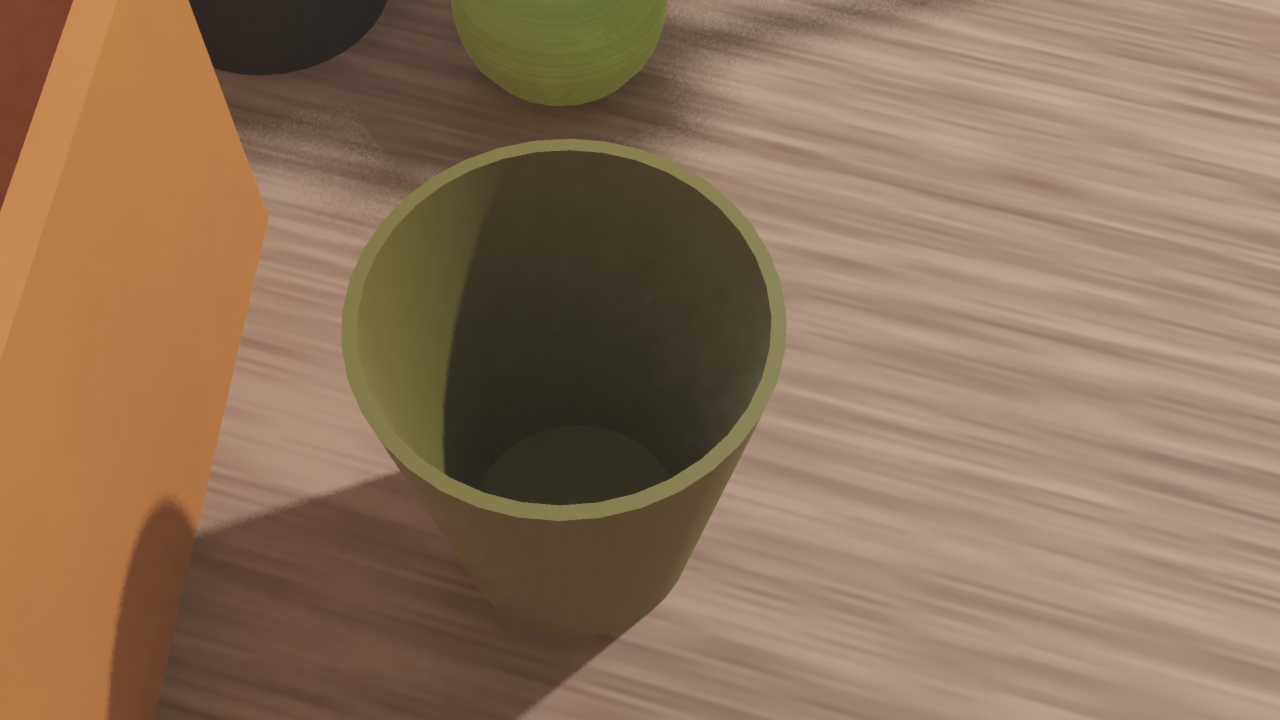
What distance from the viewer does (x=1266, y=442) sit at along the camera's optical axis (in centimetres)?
37.7

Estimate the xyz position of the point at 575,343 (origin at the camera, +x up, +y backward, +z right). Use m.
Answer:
(0.004, -0.342, -0.016)

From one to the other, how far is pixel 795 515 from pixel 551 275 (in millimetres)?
96

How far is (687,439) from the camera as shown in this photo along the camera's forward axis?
1.126 feet

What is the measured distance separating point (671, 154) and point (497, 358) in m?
0.114

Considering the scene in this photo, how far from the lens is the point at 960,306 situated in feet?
1.300

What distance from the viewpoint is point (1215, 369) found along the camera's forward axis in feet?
1.272

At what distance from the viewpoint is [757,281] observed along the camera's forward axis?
10.94 inches

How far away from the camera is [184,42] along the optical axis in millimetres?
329

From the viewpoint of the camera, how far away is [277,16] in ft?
1.356

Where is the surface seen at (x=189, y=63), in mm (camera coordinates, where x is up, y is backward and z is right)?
(71, -333, -108)

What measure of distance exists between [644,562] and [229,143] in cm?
16.6

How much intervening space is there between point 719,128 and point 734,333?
14.6 cm

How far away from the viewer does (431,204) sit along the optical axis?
285 millimetres

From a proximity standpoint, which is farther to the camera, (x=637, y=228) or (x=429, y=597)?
(x=429, y=597)

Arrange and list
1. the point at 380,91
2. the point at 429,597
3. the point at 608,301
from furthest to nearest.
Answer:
the point at 380,91 → the point at 429,597 → the point at 608,301

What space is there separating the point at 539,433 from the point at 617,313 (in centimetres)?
5.4

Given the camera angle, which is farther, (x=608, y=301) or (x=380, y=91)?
(x=380, y=91)

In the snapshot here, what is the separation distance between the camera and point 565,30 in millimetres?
385

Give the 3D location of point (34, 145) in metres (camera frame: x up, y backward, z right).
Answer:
(0.042, -0.269, -0.117)

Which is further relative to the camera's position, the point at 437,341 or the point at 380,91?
the point at 380,91

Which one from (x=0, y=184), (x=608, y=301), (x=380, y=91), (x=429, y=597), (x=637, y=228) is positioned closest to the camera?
(x=637, y=228)

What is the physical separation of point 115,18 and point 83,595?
0.393ft
